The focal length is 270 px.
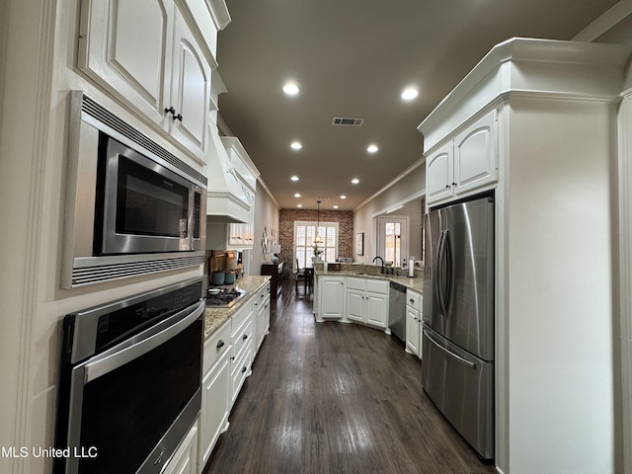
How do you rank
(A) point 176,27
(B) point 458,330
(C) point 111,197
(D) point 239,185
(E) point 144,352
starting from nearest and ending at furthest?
(C) point 111,197 < (E) point 144,352 < (A) point 176,27 < (B) point 458,330 < (D) point 239,185

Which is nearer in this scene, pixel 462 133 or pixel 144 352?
pixel 144 352

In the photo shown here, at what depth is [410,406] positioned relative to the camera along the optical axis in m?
2.32

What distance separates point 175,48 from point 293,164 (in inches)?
163

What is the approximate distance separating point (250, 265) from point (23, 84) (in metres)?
4.96

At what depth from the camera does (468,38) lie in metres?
1.92

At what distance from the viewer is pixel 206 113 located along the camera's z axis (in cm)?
134

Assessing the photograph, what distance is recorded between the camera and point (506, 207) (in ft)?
5.37

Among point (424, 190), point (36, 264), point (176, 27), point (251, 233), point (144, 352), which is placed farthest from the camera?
point (424, 190)

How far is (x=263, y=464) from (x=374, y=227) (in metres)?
7.06

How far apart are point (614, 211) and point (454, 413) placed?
1.69 m

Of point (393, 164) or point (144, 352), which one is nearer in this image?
point (144, 352)

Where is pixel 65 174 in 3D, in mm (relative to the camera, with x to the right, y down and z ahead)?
(-529, -132, 567)

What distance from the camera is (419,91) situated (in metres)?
2.59

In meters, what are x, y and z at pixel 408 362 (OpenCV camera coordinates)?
(1.10, 1.50, 3.20)

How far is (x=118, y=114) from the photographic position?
2.36 ft

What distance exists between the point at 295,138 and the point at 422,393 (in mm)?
3413

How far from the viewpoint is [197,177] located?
3.96 ft

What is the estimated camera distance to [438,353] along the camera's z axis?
2.19 meters

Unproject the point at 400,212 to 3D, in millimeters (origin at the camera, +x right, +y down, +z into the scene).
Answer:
(2566, -735, 8164)

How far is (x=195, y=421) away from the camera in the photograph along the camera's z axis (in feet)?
4.20

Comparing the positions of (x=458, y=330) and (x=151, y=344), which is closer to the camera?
(x=151, y=344)

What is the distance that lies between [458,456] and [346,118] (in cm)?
324
